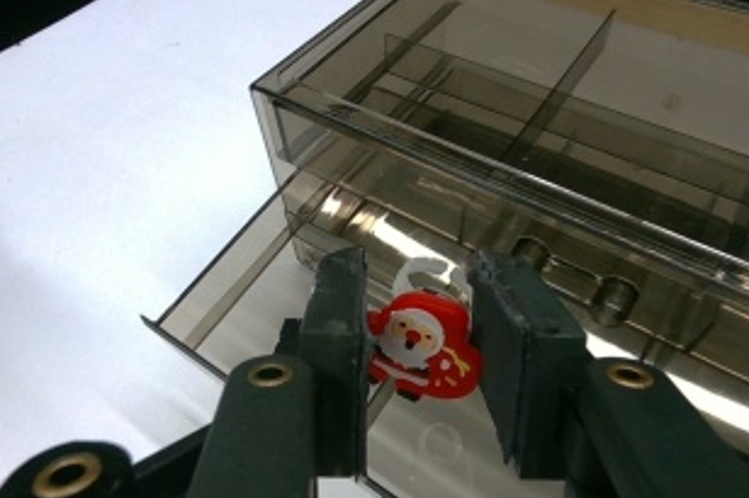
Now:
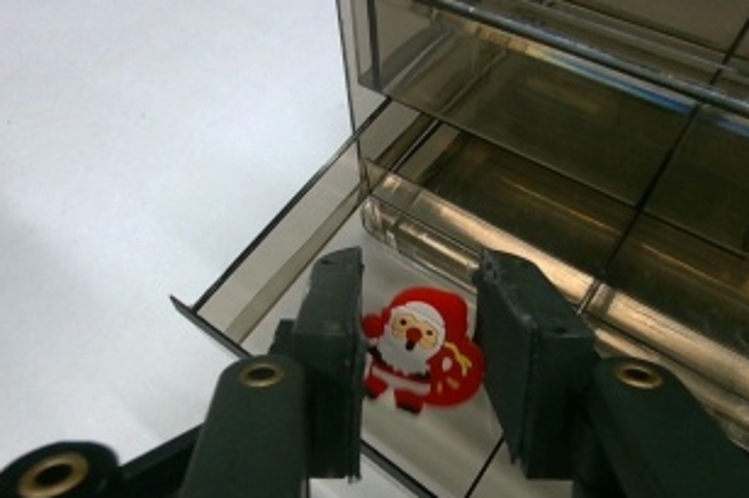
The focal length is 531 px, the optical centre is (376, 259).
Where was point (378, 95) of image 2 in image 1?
[291, 166]
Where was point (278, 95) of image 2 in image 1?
[234, 152]
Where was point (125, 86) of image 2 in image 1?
[107, 146]
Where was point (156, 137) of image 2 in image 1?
[133, 189]
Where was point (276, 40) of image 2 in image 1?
[233, 104]
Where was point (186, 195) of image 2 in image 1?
[157, 237]
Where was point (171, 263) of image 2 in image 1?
[143, 291]
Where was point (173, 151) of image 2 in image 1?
[147, 201]
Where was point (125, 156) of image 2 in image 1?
[107, 206]
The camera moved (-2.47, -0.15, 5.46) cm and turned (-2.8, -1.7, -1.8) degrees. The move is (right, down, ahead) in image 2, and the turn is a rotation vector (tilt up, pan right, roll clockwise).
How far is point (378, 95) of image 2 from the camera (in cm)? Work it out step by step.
Same point in image 1: (291, 166)
Lens distortion: small
Without the rotation = (291, 166) rotated by (2.8, 1.7, 1.8) degrees = (310, 137)
Parallax in x = 310 − 378 = -68 px
Pixels from centre = 310 − 376 = -66 px
Depth = (focal length × move right − pixels from centre × move ahead) / parallax = (531 × (-2.47) − (-66) × 5.46) / (-68) = (-1311.57 − (-360.36)) / (-68) = -951.21 / (-68) = 14.0 cm
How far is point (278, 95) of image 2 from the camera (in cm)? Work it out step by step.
Same point in image 1: (234, 152)
Lens distortion: small
Without the rotation = (234, 152) rotated by (2.8, 1.7, 1.8) degrees = (253, 121)
Parallax in y = 121 − 95 = 26 px
Pixels from centre = 121 − 259 = -138 px
Depth = (focal length × move down − pixels from centre × move ahead) / parallax = (531 × (-0.15) − (-138) × 5.46) / 26 = (-79.65 − (-753.48)) / 26 = 673.83 / 26 = 25.9 cm
